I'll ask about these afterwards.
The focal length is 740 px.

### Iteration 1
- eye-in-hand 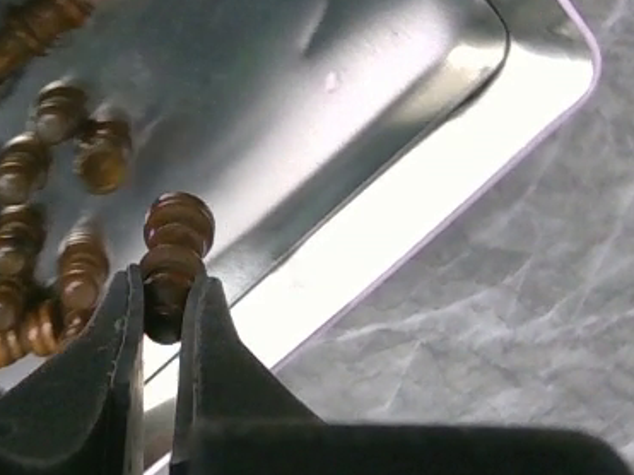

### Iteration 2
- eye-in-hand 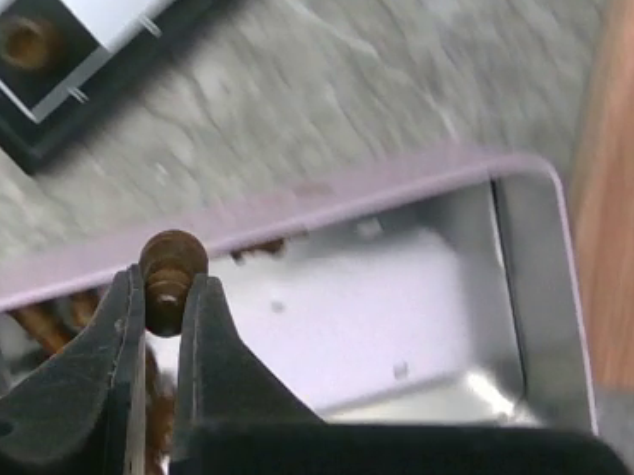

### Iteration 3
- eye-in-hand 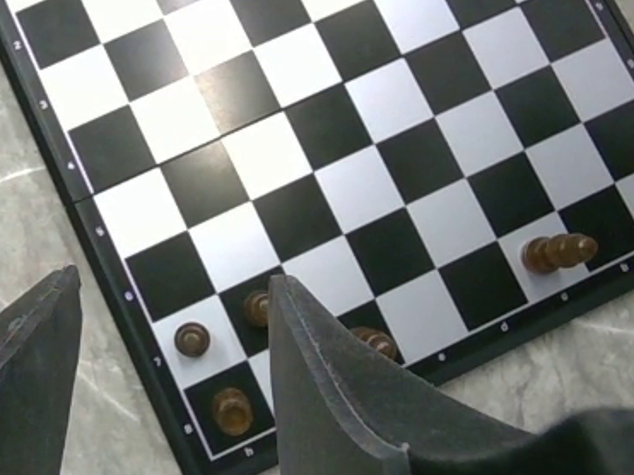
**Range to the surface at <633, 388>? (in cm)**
37.7 centimetres

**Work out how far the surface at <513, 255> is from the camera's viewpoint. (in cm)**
35.6 centimetres

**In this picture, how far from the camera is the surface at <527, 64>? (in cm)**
36.7 centimetres

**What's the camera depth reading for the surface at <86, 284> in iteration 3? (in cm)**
33.6 centimetres

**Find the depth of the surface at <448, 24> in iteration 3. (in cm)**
36.2 centimetres

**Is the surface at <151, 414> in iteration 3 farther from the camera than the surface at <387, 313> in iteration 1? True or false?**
true

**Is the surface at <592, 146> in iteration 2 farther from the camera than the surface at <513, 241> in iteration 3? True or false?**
false

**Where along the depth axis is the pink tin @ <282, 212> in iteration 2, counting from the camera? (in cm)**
23.4 centimetres

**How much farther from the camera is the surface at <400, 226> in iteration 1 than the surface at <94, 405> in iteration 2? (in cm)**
14.6 centimetres

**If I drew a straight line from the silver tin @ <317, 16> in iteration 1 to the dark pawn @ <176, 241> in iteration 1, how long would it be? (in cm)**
9.4 centimetres

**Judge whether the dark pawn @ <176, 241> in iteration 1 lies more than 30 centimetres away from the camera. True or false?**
false

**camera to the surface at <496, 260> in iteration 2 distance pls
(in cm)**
29.5 centimetres

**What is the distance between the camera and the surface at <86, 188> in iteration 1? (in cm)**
20.6 centimetres

